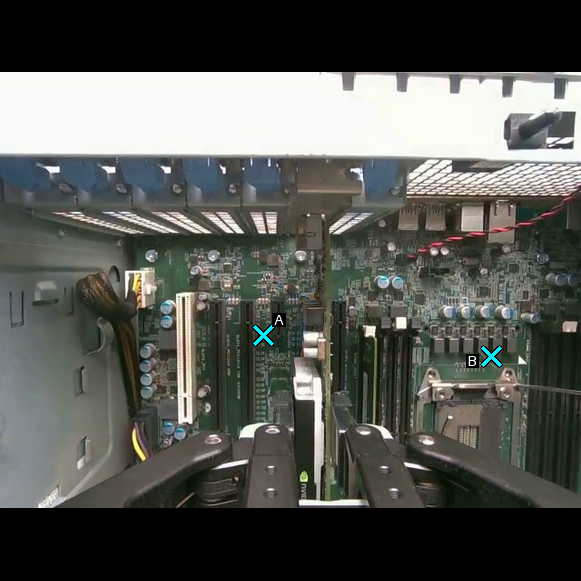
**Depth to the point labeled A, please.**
roughly 245 millimetres

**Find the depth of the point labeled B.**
roughly 251 millimetres

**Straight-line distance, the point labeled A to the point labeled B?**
roughly 162 millimetres

